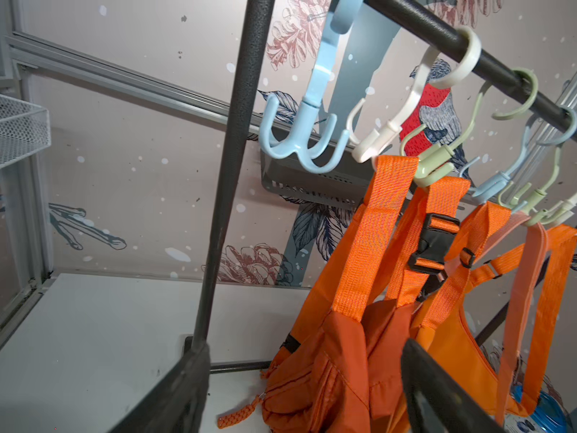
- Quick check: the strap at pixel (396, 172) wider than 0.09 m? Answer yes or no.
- No.
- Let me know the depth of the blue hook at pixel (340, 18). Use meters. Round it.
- 0.18 m.
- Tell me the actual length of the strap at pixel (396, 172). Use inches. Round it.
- 7 in.
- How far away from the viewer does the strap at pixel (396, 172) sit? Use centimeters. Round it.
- 24 cm.
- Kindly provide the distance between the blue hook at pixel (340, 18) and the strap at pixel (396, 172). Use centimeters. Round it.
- 13 cm.
